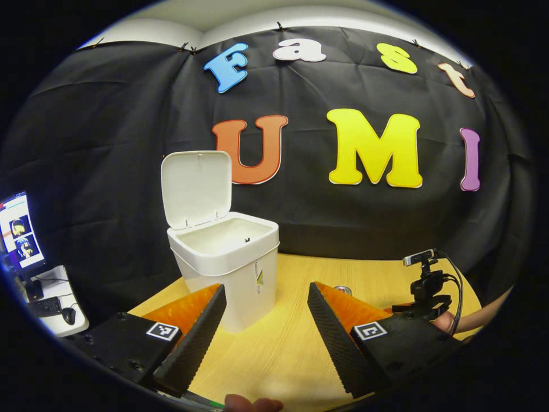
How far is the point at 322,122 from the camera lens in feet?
1.75

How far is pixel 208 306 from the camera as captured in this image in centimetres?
9.5

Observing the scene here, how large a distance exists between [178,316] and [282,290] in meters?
0.49

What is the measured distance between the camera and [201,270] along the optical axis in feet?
0.85

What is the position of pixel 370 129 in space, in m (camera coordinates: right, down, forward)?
(0.310, -0.283, 0.482)

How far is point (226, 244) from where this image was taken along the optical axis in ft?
1.57

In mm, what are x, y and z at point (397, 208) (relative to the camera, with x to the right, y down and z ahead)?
(414, 5, 517)

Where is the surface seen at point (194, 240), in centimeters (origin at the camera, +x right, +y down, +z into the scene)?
(-18.6, 9.0, 39.1)

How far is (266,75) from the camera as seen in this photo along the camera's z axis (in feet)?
1.81

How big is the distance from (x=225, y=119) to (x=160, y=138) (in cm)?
32.5

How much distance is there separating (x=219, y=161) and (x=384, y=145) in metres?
0.50

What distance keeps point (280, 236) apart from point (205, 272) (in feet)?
1.50

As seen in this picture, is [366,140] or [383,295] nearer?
[383,295]

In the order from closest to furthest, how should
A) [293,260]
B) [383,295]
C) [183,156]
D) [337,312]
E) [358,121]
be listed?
[337,312], [183,156], [383,295], [358,121], [293,260]

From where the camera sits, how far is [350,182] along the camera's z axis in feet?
1.81

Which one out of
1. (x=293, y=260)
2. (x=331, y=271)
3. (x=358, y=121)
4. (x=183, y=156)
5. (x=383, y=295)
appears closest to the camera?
(x=183, y=156)

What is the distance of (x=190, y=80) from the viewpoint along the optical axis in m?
0.61

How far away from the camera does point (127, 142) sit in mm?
536

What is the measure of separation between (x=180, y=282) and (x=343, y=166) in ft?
2.31

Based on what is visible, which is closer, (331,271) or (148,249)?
(331,271)

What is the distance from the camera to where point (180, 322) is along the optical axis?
0.07 metres

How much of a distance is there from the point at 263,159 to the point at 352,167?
305mm

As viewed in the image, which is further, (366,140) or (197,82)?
(197,82)
